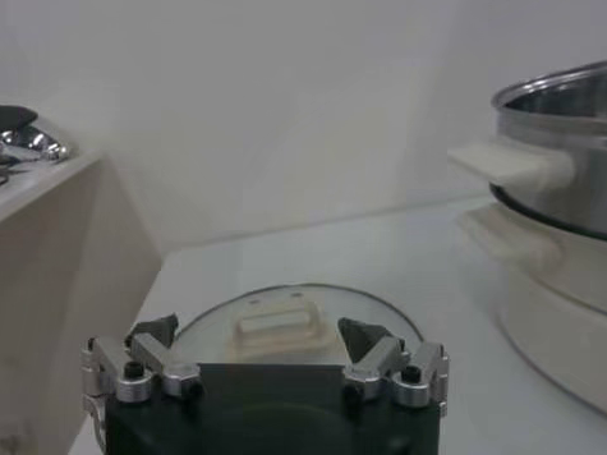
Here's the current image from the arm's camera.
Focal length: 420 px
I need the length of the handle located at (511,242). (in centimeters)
7.9 cm or so.

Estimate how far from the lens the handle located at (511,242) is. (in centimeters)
About 30.4 cm from the camera.

